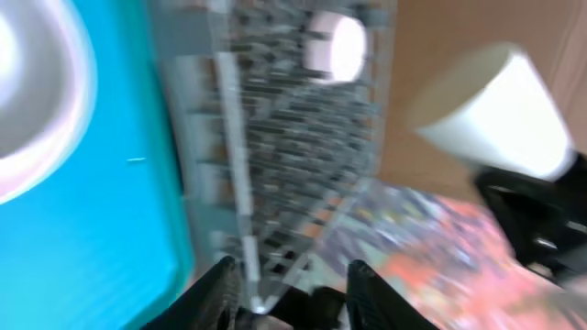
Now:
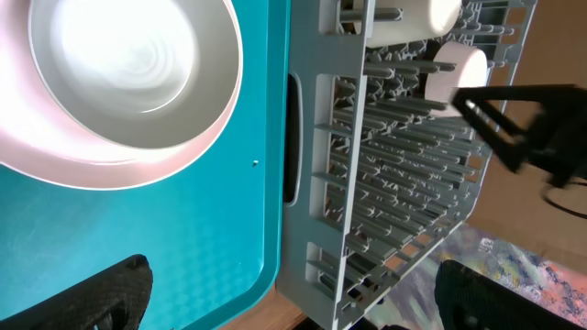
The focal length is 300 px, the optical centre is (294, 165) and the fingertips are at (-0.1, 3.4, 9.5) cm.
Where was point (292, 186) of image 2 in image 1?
[185, 179]
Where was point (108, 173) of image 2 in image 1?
out of view
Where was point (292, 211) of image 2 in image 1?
[191, 203]
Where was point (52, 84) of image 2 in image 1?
out of view
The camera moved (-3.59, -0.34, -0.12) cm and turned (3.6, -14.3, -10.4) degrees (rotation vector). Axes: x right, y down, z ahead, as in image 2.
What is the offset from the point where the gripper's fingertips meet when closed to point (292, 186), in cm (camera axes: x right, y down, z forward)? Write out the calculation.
In image 1: (185, 179)
Lens distortion: small
Without the rotation = (185, 179) rotated by (-3.6, 14.3, 10.4) degrees = (261, 184)
Shift in x = 261 - 292 = -31 px
Pixels from centre = 261 - 294 = -33 px
Depth = (focal length * move right - pixels from centre * move ahead) / shift = (300 * (-3.59) - (-33) * (-0.12)) / (-31) = (-1077 - 3.96) / (-31) = -1080.96 / (-31) = 34.9 cm
Right of the camera = (x - centre x) * depth / focal length = (292 - 294) * 34.9 / 300 = -0.2 cm
Down from the camera = (y - centre y) * depth / focal length = (186 - 165) * 34.9 / 300 = 2.4 cm
Offset = (right, down, depth) - fingertips = (-0.2, 2.4, 34.9) - (-0.1, 3.4, 9.5) = (-0.1, -1.0, 25.4) cm
Between the fingers? no
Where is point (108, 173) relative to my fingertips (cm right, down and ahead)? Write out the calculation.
In image 1: out of view, so can't triangulate
Depth by eye: about 21.8 cm
Right of the camera = (x - centre x) * depth / focal length = (108 - 294) * 21.8 / 300 = -13.5 cm
Down from the camera = (y - centre y) * depth / focal length = (173 - 165) * 21.8 / 300 = 0.6 cm
Offset = (right, down, depth) - fingertips = (-13.5, 0.6, 21.8) - (-0.1, 3.4, 9.5) = (-13.4, -2.8, 12.3) cm
Between the fingers? no
